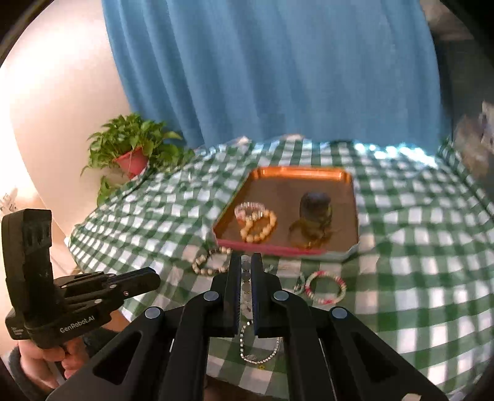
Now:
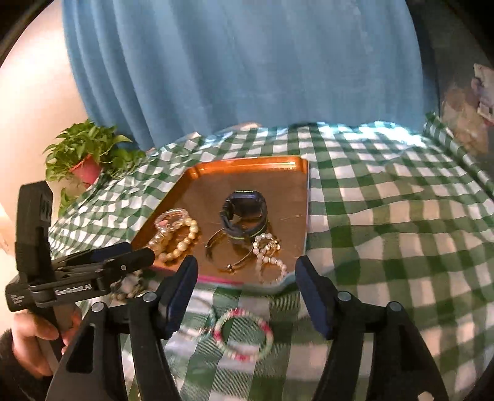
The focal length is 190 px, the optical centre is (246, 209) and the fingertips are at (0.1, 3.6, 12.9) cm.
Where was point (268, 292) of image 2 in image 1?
[338, 260]
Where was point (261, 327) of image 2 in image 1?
[337, 282]
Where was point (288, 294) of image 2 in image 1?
[351, 260]
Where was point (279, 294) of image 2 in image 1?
[346, 260]
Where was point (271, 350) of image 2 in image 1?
[344, 296]
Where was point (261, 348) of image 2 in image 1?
[338, 295]
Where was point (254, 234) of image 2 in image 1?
[324, 224]
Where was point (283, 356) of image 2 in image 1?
[352, 299]
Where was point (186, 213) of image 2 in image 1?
[263, 206]
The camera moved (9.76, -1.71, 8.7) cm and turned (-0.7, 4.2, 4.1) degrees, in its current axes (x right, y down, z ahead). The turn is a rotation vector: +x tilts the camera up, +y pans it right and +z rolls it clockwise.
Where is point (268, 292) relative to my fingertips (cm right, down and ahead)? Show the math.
In image 1: (338, 260)
Lens distortion: too large to triangulate
Estimated depth ≈ 16.4 cm
Right of the camera ≈ 2.1 cm
Down from the camera ≈ 7.7 cm
Offset = (right, down, depth) - fingertips = (2.1, 7.7, 16.4) - (0.1, 3.6, 12.9) = (2.0, 4.1, 3.5) cm
Between the fingers? no
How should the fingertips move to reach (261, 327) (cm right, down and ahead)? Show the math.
In image 1: (337, 282)
Lens distortion: too large to triangulate
Estimated depth ≈ 14.2 cm
Right of the camera ≈ 1.3 cm
Down from the camera ≈ 10.2 cm
Offset = (right, down, depth) - fingertips = (1.3, 10.2, 14.2) - (0.1, 3.6, 12.9) = (1.2, 6.6, 1.3) cm
Between the fingers? no
